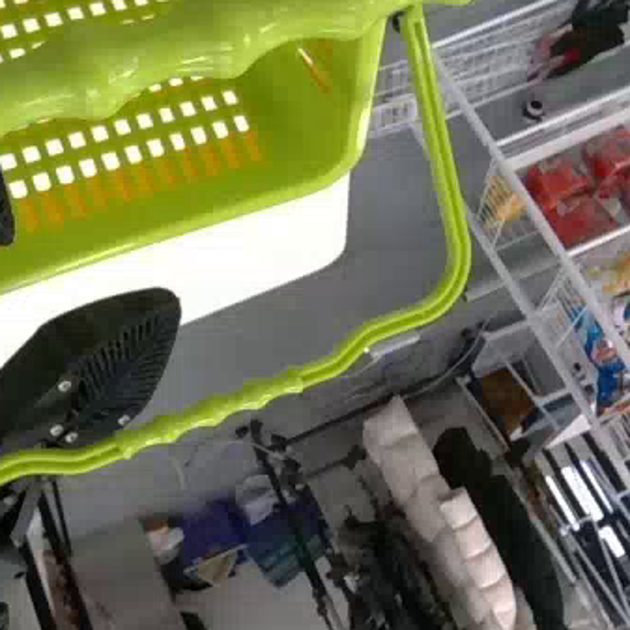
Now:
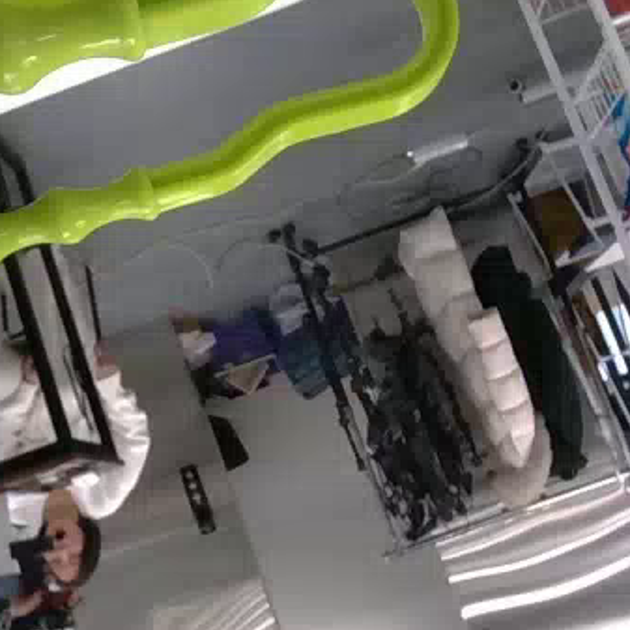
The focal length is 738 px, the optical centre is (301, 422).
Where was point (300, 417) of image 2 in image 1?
[274, 609]
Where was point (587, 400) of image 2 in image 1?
[561, 570]
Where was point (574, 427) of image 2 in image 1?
[553, 598]
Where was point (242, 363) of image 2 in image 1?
[211, 556]
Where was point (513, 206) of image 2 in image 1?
[462, 388]
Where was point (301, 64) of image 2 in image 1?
hidden
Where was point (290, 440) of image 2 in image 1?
out of view
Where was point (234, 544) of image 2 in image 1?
out of view
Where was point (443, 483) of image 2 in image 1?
out of view
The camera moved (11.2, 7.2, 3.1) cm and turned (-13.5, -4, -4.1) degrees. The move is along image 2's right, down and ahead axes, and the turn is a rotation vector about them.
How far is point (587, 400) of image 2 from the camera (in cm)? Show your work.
In image 1: (561, 570)
Lens distortion: small
Without the rotation = (561, 570) rotated by (13.5, 4, 4.1) degrees = (609, 416)
Disparity in x = 609 - 587 = 22 px
Pixels from centre = 609 - 301 = 308 px
Depth = (focal length · move right - pixels from centre · move ahead) / disparity = (738 · 11.2 - 308 · 3.1) / 22 = (8265.6 - 954.8) / 22 = 7310.8 / 22 = 332.3 cm
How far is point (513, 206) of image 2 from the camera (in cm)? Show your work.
In image 1: (462, 388)
Lens distortion: small
Without the rotation = (462, 388) rotated by (13.5, 4, 4.1) degrees = (533, 221)
Disparity in x = 533 - 513 = 20 px
Pixels from centre = 533 - 301 = 232 px
Depth = (focal length · move right - pixels from centre · move ahead) / disparity = (738 · 11.2 - 232 · 3.1) / 20 = (8265.6 - 719.2) / 20 = 7546.4 / 20 = 377.3 cm
